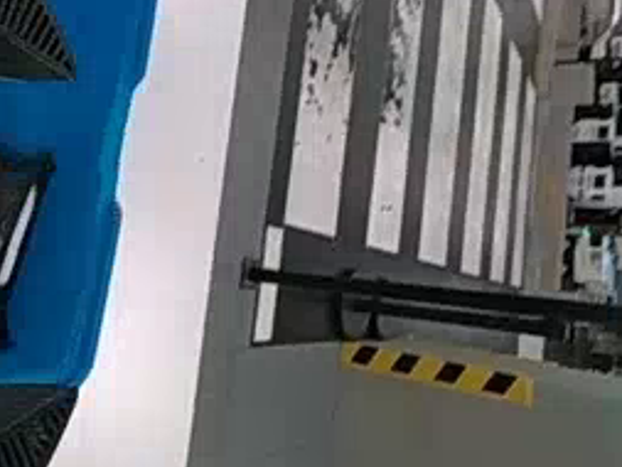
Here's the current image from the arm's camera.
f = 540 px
**Give me the range from the camera to point <465, 92>. Use cm. Format: JSON**
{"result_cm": 394}

**Tell me: point <82, 188> or point <338, 350>, which is nearer the camera? Format: JSON**
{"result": "point <82, 188>"}

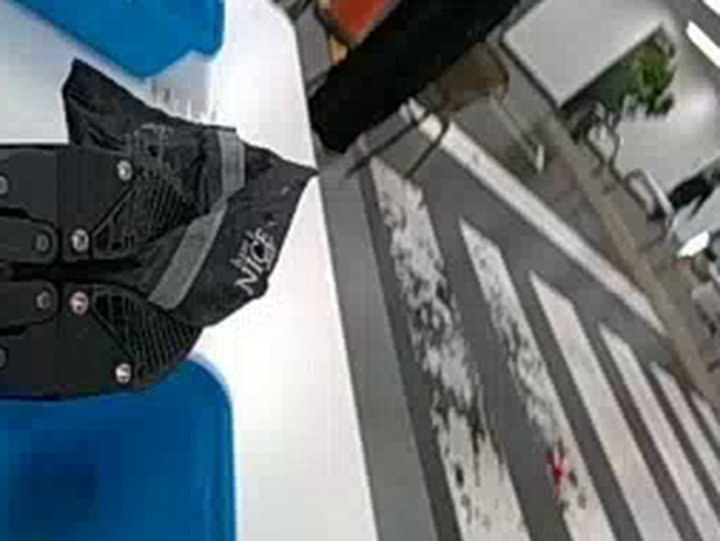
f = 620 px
**Give me the range from the camera to point <539, 505>. Use cm. Format: JSON**
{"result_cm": 244}

**Tell me: point <129, 437> or point <35, 66>, which is nearer the camera? Format: JSON**
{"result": "point <129, 437>"}

